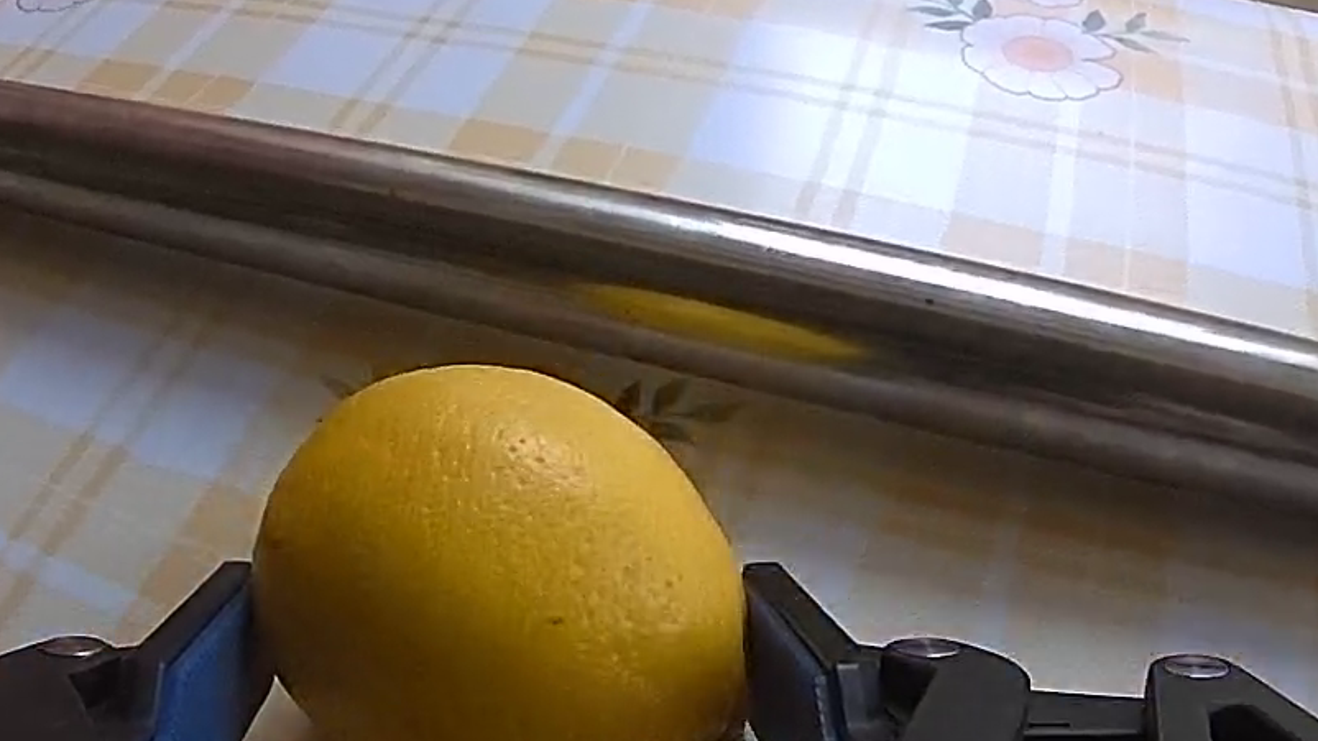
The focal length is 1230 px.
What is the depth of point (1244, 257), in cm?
21.1
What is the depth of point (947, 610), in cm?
17.0
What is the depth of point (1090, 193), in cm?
22.9
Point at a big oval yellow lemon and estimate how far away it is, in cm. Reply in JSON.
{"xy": [502, 592], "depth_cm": 11.0}
